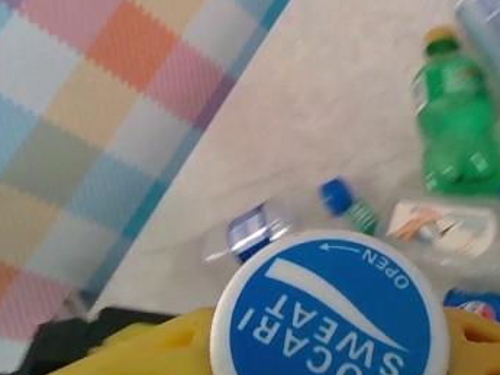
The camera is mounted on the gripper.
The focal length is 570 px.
The camera depth at pixel (15, 88) is sixty-six centimetres.
The estimated depth of pixel (186, 135) from the camera is eighty centimetres.
Pixel (226, 346) sits eight centimetres from the camera.
The real-world distance between pixel (186, 135) and pixel (483, 103) is approximately forty-seven centimetres.
The photo places pixel (483, 103) at a depth of forty-one centimetres.
Depth-wise, of pixel (365, 45) and pixel (487, 183), the nearer is pixel (487, 183).
